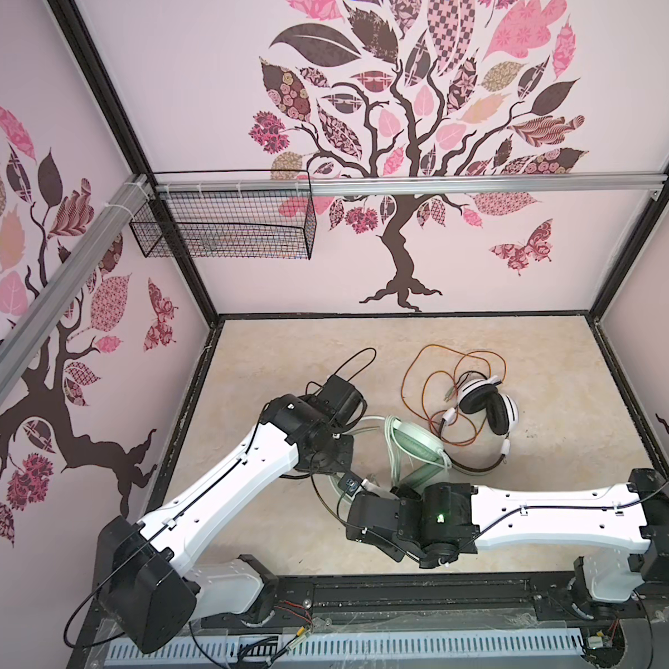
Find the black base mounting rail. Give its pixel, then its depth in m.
(372, 600), 0.772 m
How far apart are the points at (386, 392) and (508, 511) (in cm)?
62.9
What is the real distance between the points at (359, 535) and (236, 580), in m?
0.220
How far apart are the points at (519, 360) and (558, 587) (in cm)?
55.6
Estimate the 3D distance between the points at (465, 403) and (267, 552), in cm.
53.3
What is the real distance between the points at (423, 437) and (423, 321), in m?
0.567
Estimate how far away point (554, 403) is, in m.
1.044
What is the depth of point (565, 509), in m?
0.447
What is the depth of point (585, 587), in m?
0.646
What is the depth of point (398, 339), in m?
1.176
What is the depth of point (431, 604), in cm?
76.6
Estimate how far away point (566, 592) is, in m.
0.762
